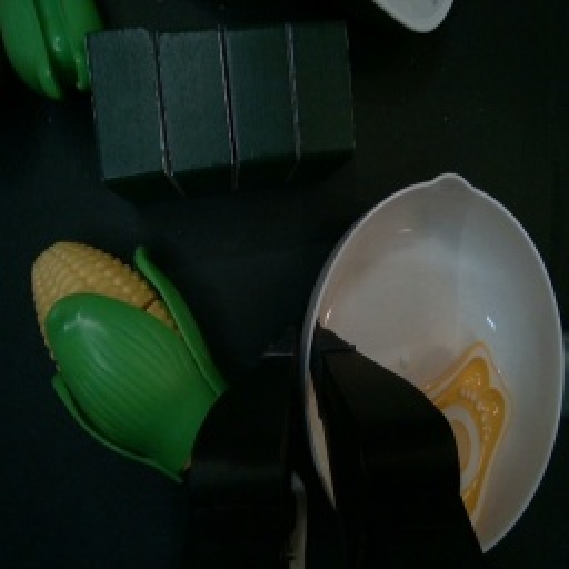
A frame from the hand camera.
How distant is the surface at x=81, y=116 from the surface at x=32, y=481? Tell me briefly.
approx 115 millimetres
How distant is the surface at x=370, y=196 from the surface at x=183, y=267? Tell me briefly.
approx 87 millimetres
How distant is the surface at x=338, y=227 from the surface at x=387, y=63? Tell me briefly.
approx 62 millimetres
What's the depth to the surface at x=183, y=267? Tell me briefly.
Estimated at 149 millimetres.
